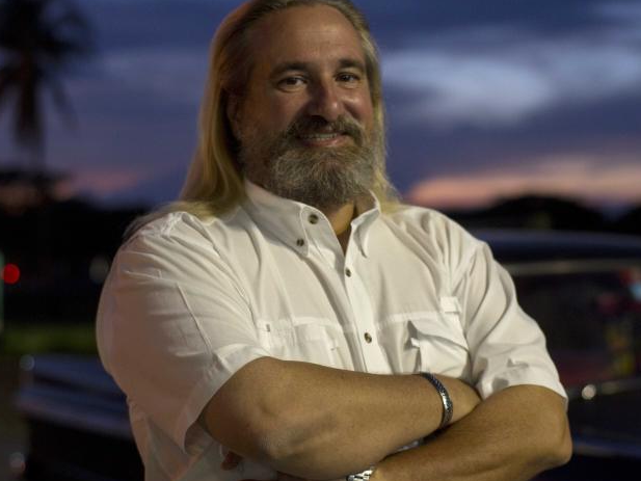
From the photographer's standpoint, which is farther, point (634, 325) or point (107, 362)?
point (634, 325)

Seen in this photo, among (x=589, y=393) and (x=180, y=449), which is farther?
(x=589, y=393)

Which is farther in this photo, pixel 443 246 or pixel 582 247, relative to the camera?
pixel 582 247

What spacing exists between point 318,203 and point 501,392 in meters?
0.54

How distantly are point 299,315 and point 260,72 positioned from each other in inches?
21.0

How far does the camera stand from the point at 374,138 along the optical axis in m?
2.84

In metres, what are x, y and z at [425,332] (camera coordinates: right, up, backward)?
(0.22, -0.19, -2.60)

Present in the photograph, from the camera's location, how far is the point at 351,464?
2.30 m

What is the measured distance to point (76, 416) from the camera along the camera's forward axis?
5292 millimetres

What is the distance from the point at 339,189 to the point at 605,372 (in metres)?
1.66

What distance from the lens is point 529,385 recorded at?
8.57 ft

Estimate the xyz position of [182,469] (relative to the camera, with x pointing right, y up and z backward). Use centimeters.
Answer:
(-26, -44, -244)

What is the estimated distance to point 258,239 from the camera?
258cm

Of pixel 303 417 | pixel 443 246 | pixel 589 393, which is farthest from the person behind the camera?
pixel 589 393

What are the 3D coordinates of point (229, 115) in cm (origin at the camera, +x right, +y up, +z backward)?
(-20, 28, -280)

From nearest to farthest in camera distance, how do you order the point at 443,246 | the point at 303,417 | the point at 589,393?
the point at 303,417, the point at 443,246, the point at 589,393

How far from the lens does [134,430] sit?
2.61 m

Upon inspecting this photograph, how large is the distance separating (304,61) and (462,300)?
61 centimetres

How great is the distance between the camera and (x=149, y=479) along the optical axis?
2.56 meters

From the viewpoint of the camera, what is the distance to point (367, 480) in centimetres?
233

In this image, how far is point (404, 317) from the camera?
2.59 metres

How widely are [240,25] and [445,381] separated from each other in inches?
34.3

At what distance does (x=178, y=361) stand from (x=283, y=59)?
2.26 ft
